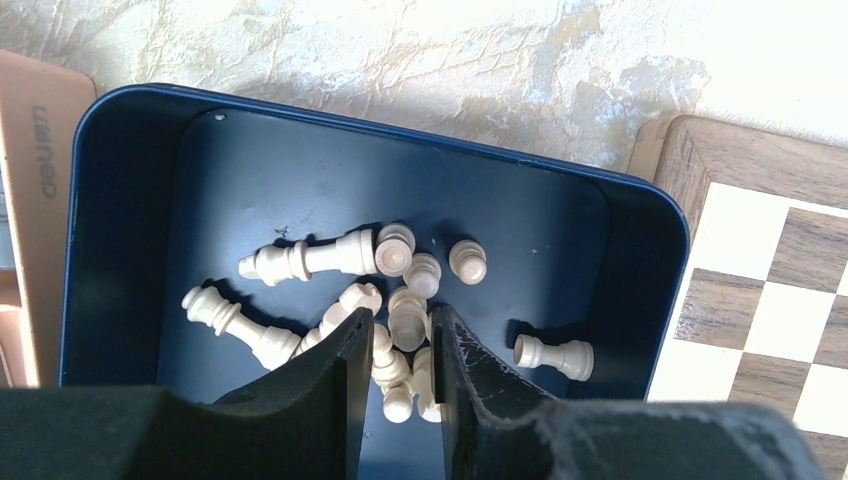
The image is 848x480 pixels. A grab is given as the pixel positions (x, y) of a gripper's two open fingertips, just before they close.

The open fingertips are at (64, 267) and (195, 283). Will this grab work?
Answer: Yes

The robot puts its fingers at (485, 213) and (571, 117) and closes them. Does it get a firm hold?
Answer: Yes

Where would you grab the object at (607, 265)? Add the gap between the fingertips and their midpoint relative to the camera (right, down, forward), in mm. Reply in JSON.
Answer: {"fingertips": [[401, 178], [414, 105]], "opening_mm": 25, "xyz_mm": [-8, -35, 150]}

